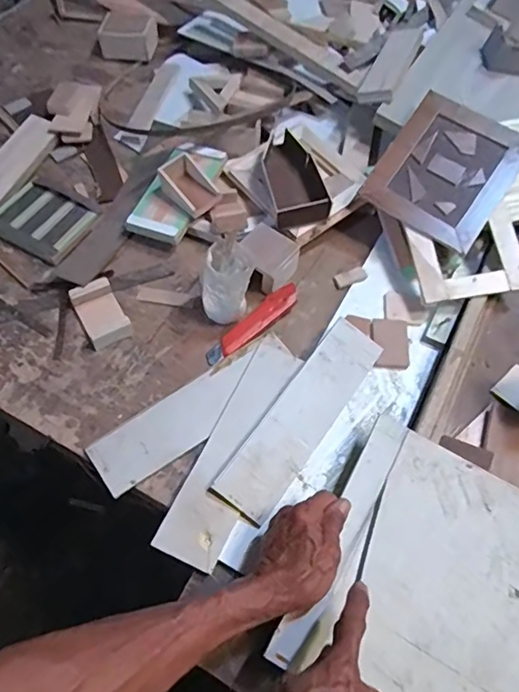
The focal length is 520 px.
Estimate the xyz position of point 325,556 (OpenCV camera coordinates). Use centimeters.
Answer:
(5.6, 18.1, 44.2)

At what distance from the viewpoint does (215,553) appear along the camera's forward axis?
0.513m

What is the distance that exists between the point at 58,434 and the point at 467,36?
871 millimetres

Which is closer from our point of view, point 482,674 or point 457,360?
point 482,674

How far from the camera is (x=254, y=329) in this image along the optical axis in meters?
0.648

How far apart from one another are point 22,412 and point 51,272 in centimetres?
19.4

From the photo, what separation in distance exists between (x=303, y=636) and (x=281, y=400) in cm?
23.7

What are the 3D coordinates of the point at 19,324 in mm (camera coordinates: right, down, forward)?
(-297, -26, 636)

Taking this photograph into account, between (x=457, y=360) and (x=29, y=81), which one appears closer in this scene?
(x=457, y=360)

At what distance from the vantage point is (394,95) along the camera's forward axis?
0.745 m

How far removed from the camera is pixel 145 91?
853mm

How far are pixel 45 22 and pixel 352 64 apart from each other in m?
0.570

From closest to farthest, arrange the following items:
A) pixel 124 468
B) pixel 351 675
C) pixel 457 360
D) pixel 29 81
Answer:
pixel 351 675, pixel 124 468, pixel 457 360, pixel 29 81

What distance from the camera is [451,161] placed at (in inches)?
27.42

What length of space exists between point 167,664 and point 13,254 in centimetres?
55.6

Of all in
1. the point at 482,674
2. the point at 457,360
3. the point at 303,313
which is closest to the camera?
the point at 482,674

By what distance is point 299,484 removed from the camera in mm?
552

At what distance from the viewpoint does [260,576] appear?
43.5 cm

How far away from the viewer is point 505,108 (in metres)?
0.782

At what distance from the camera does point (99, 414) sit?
23.14 inches

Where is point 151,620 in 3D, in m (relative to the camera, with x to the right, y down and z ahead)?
(-0.079, 0.199, 0.371)

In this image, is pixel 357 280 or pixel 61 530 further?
pixel 61 530

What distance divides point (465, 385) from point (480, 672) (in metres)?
0.298
